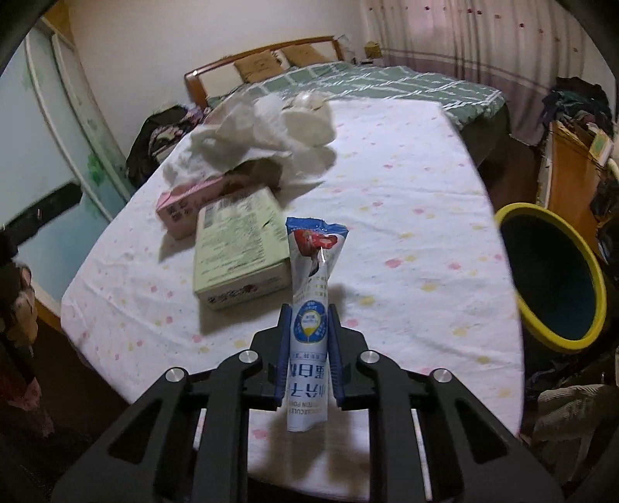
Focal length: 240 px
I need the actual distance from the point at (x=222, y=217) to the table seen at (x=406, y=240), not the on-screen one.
It comes to 163 mm.
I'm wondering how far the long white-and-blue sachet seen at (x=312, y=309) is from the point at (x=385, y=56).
3549 mm
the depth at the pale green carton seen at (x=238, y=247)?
Maybe 175 mm.
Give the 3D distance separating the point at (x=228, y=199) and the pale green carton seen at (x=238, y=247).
They're about 76 mm apart.
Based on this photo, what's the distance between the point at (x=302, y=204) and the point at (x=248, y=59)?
Estimated: 2437 mm.
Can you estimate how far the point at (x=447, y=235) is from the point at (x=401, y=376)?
~159 mm
